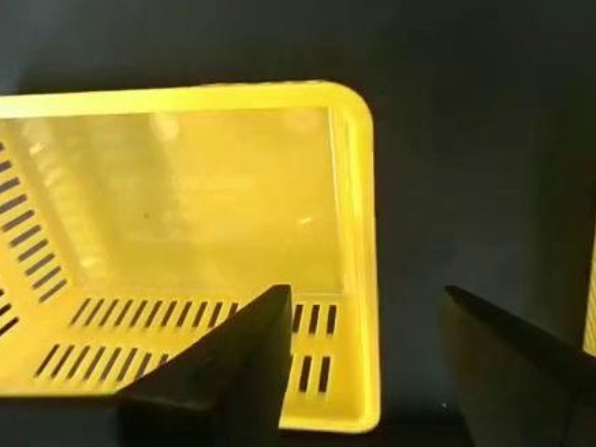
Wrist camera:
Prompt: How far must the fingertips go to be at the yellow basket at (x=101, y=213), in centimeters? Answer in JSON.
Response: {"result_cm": 13.7}

